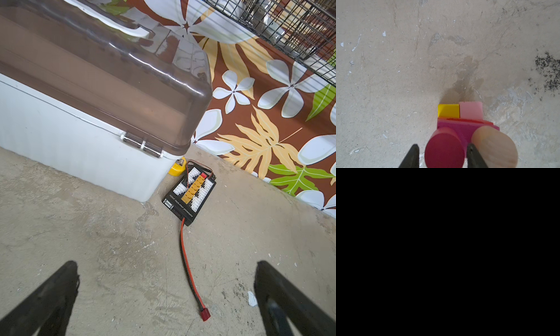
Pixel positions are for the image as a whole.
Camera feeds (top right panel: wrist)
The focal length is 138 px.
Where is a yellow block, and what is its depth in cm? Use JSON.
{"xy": [448, 110], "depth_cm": 18.0}
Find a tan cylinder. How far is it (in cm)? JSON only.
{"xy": [494, 151], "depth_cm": 10.0}
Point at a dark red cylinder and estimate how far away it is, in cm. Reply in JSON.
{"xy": [445, 156], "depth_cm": 9.7}
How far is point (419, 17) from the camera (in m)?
0.235
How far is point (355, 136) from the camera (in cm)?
20.4
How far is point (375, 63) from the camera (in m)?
0.222
